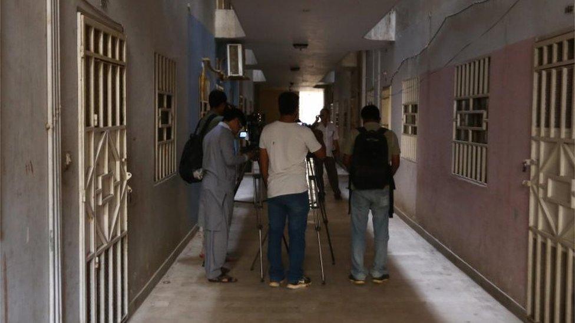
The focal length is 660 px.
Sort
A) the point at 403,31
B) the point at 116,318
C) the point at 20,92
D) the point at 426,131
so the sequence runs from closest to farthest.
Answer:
the point at 20,92 < the point at 116,318 < the point at 426,131 < the point at 403,31

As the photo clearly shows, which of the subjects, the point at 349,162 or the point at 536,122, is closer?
the point at 536,122

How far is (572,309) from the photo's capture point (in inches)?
143

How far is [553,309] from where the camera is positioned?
13.0 feet

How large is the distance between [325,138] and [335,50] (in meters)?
2.10

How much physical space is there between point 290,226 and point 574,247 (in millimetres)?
2143

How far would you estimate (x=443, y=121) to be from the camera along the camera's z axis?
6.56 metres

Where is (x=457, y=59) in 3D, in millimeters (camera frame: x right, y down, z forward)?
(1571, -947, 6059)

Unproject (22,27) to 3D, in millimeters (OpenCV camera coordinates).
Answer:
(-1017, -512, 2512)

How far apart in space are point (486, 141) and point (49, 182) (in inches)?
144

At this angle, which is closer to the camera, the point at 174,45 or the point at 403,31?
the point at 174,45

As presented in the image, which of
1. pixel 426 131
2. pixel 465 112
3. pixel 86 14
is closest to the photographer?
pixel 86 14

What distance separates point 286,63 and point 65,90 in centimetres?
1248

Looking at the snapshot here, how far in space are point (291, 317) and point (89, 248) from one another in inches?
62.2

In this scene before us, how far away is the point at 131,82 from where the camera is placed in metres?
4.35

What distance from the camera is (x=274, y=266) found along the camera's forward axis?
17.0ft

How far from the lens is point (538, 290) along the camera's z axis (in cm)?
410

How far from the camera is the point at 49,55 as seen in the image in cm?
278

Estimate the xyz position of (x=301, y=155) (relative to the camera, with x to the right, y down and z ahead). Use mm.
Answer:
(108, -49, 4918)

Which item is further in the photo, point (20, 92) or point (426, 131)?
point (426, 131)

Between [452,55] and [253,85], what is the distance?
16.1 m

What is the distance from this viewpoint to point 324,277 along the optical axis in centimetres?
542

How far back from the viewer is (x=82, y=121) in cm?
324
